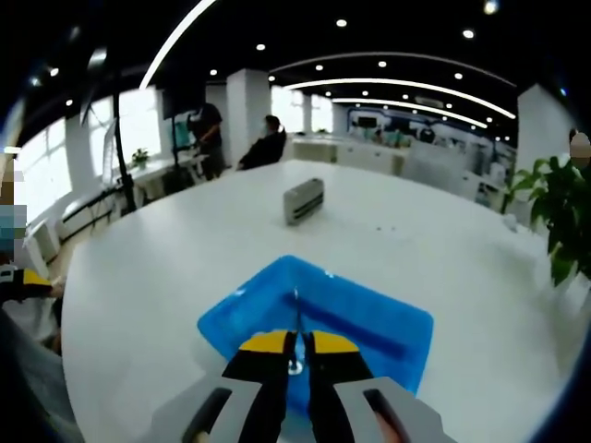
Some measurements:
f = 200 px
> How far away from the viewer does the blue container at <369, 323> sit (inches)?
about 6.8 inches
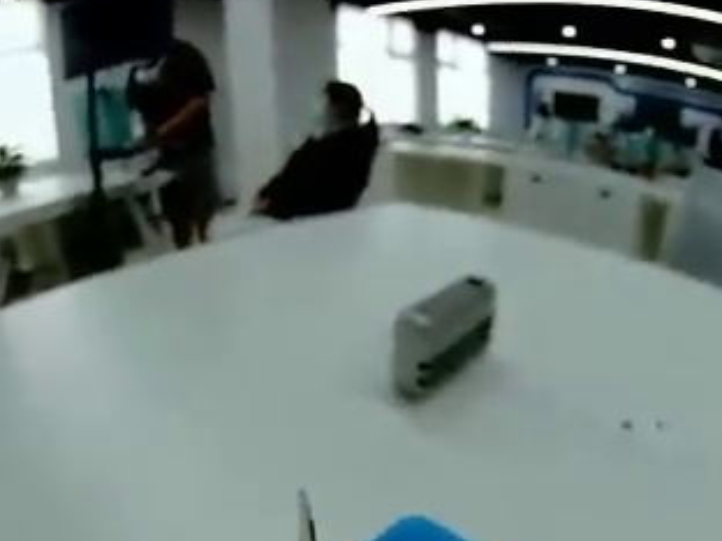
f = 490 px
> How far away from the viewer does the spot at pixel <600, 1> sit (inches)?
about 135.1 inches
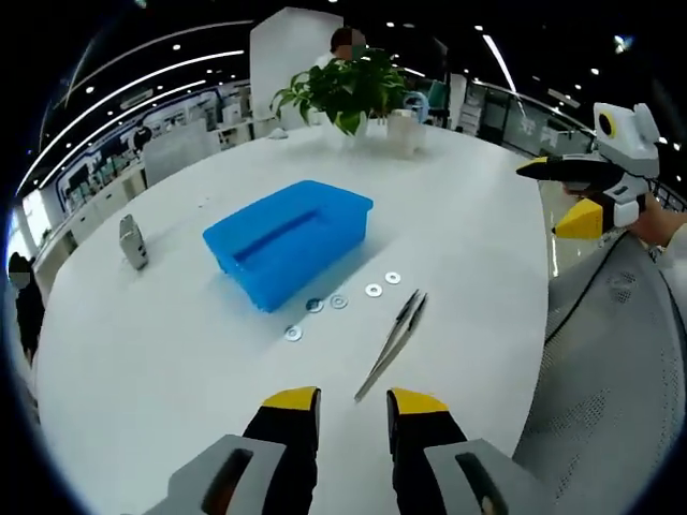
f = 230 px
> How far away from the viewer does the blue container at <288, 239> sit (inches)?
about 11.1 inches
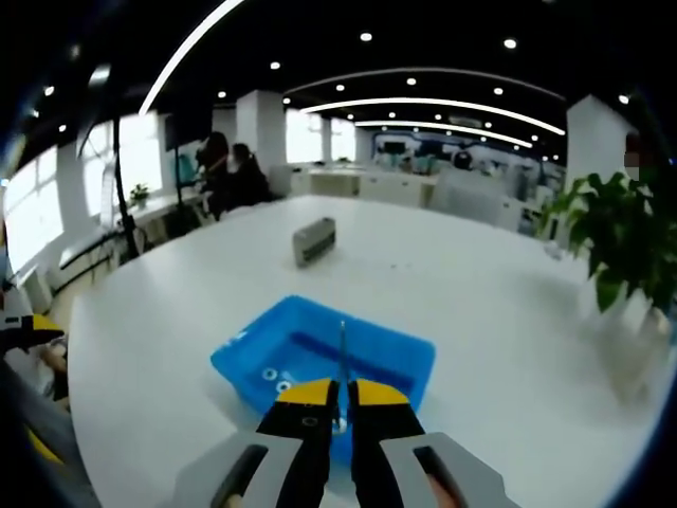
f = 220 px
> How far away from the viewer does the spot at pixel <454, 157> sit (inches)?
about 155.7 inches
